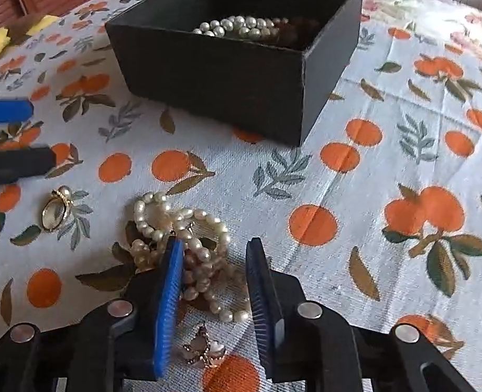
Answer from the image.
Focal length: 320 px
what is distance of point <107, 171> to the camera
Approximately 16.8 cm.
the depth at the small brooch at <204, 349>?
Approximately 10.9 cm.
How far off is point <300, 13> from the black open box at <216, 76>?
Approximately 11.8 cm.
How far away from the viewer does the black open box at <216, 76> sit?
Approximately 15.2 cm.
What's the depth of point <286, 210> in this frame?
Approximately 14.5 cm.
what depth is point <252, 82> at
Approximately 14.3 cm.
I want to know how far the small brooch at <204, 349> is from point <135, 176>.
Approximately 9.7 cm.
